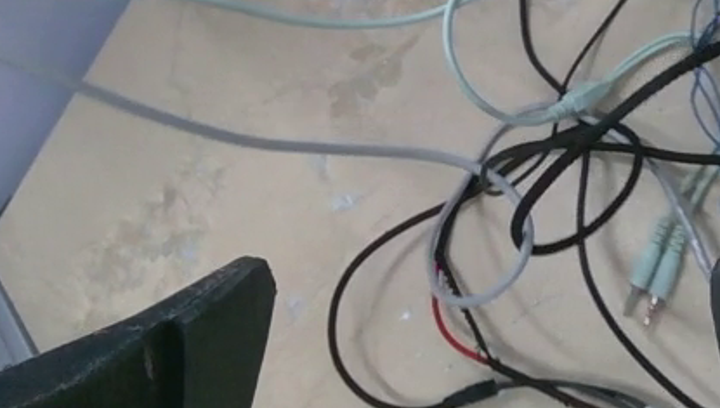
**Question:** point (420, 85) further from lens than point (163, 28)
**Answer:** no

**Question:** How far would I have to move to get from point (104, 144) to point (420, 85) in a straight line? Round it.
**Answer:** Around 0.31 metres.

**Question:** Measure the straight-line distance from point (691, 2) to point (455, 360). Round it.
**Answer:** 0.22 metres

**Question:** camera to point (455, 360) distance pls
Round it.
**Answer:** 0.39 metres from the camera.

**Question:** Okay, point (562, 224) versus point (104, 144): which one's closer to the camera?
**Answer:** point (562, 224)

